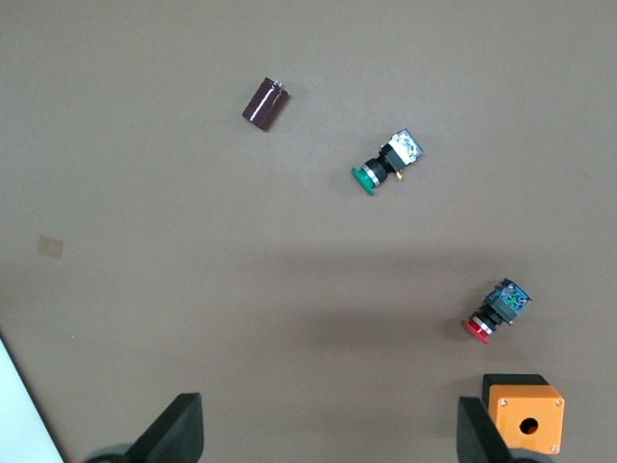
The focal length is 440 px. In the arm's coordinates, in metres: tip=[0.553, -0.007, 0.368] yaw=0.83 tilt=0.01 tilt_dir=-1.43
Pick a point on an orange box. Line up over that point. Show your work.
Orange box: at (524, 414)
Where the gripper would land: (353, 258)
Error right in the image ≈ 0.195 m
Error up in the image ≈ -0.174 m
Image right, in the arm's axes = (cos(yaw), sin(yaw)) = (cos(0.83), sin(0.83)) = (0.675, 0.738)
Image up, in the arm's axes = (-sin(yaw), cos(yaw)) = (-0.738, 0.675)
Move = error right · image right + error up · image up = 0.195 · (0.675, 0.738) + (-0.174) · (-0.738, 0.675) = (0.260, 0.026) m
New position = tip + move = (0.553, -0.007) + (0.260, 0.026) = (0.813, 0.019) m
Distance to move = √(0.260² + 0.026²) = 0.261 m
Lined up before moving (within 0.02 m)? 0.261 ≥ 0.02, so no
